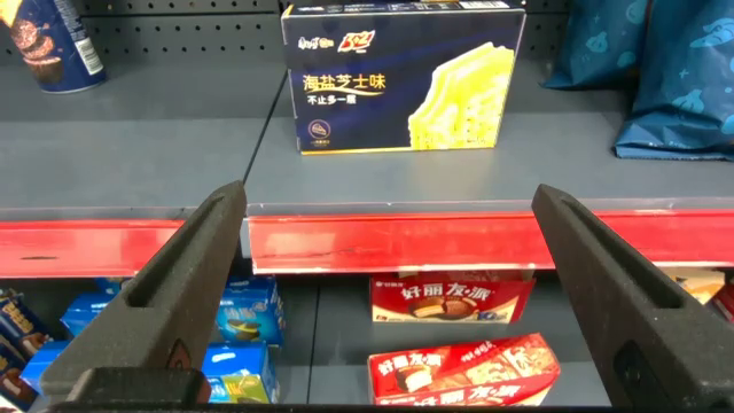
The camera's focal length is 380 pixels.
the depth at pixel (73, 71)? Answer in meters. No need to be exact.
0.40
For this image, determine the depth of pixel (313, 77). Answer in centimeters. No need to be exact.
28
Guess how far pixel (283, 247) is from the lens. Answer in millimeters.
271
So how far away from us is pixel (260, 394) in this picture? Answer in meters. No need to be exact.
0.49
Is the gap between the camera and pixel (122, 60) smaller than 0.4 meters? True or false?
false
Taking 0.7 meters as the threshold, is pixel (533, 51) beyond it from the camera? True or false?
false
